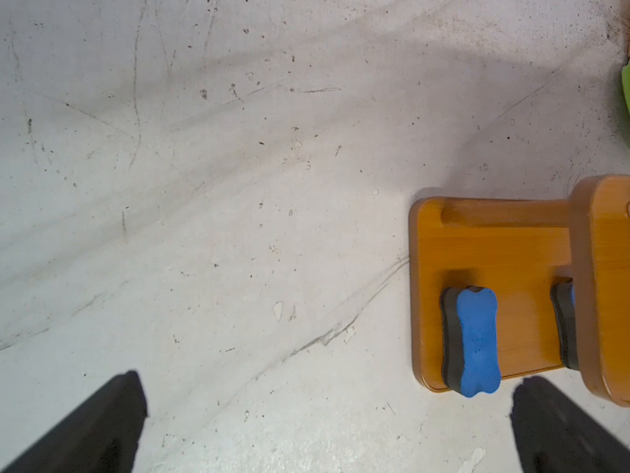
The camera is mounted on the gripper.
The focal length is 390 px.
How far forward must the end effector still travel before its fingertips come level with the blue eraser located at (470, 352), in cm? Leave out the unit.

13.2

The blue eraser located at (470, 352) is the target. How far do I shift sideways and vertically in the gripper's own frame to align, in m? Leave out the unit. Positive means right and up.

(+0.098, -0.140)

